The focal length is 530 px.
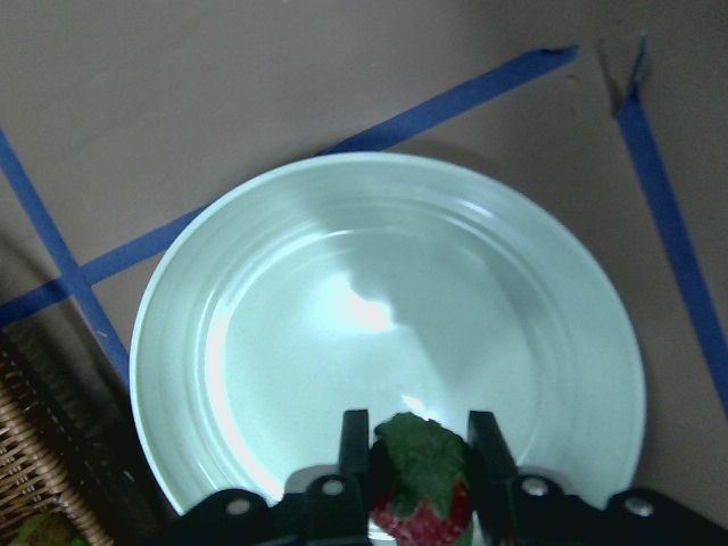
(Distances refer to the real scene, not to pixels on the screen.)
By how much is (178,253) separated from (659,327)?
19.0 cm

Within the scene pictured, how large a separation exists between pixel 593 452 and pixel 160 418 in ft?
0.582

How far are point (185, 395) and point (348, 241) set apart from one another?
0.099m

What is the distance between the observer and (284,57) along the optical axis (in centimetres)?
20.3

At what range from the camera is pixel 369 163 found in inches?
7.33

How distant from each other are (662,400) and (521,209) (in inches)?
4.15

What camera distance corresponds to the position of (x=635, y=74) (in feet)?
0.629

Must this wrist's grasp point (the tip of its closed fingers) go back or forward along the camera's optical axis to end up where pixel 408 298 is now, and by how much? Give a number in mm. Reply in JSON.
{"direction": "forward", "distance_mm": 56}

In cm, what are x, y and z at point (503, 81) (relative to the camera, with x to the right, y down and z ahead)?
(5.1, -7.2, 19.7)

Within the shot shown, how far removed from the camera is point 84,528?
207 mm

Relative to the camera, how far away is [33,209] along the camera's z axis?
0.226m

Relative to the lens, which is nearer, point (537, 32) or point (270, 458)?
point (537, 32)

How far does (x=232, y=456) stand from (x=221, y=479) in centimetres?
1.1

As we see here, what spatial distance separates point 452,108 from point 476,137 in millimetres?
14

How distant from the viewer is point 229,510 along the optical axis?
104mm

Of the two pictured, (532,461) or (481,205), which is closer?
(481,205)

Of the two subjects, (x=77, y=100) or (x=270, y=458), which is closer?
(x=77, y=100)

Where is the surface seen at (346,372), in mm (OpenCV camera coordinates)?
(-9, 42, 226)

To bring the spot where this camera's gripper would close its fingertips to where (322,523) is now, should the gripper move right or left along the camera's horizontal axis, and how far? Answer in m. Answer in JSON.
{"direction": "left", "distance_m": 0.021}

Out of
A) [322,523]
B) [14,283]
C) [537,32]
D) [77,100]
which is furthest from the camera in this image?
[14,283]

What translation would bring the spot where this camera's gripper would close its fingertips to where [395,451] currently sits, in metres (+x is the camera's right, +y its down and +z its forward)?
(-0.005, -0.011, -0.021)

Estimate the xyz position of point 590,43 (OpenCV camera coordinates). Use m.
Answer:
(0.081, -0.084, 0.192)

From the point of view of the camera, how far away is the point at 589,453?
0.209 metres

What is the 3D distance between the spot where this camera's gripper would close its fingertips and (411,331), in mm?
68

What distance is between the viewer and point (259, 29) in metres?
0.202

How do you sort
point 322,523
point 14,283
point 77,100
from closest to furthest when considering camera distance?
1. point 322,523
2. point 77,100
3. point 14,283

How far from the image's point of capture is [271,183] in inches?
7.53
